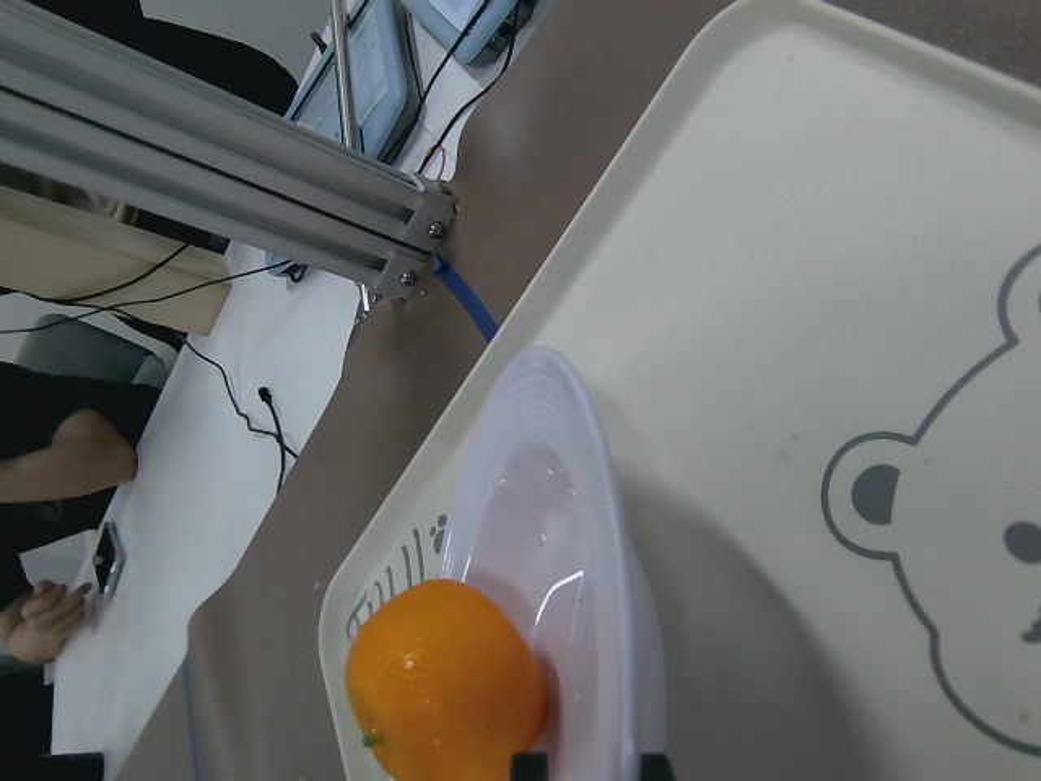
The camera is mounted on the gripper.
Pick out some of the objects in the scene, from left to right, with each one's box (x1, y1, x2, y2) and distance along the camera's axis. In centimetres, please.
1. white bear tray: [319, 0, 1041, 781], 23.9 cm
2. orange fruit: [345, 579, 547, 781], 19.5 cm

